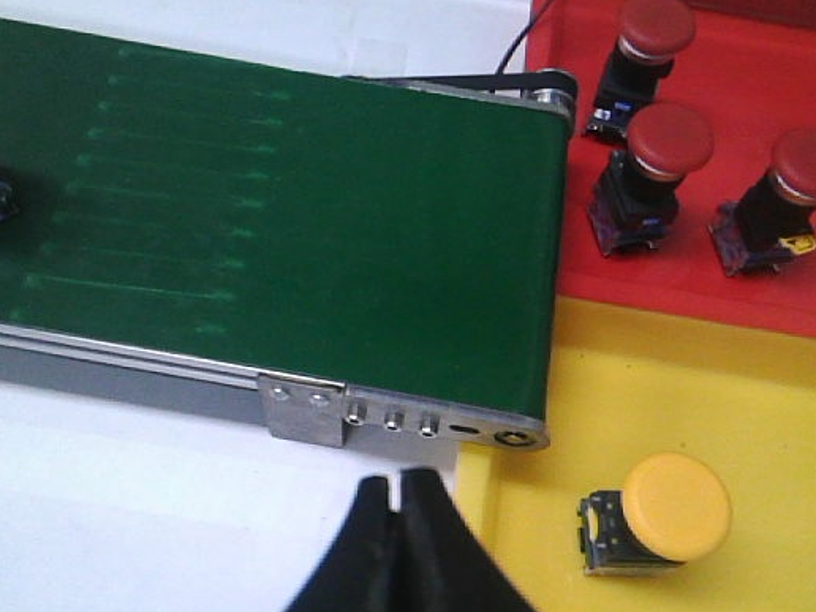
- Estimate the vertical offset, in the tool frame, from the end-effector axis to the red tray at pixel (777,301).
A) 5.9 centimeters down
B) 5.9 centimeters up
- A)
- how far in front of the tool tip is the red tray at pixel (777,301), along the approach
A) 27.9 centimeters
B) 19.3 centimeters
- A)
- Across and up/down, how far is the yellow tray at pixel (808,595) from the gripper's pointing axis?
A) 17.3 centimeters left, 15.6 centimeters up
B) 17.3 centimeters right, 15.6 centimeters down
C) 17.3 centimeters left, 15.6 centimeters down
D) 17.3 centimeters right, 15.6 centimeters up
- B)
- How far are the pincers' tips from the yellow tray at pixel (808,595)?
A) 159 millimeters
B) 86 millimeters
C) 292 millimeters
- C)
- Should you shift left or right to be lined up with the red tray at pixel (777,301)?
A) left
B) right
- B)
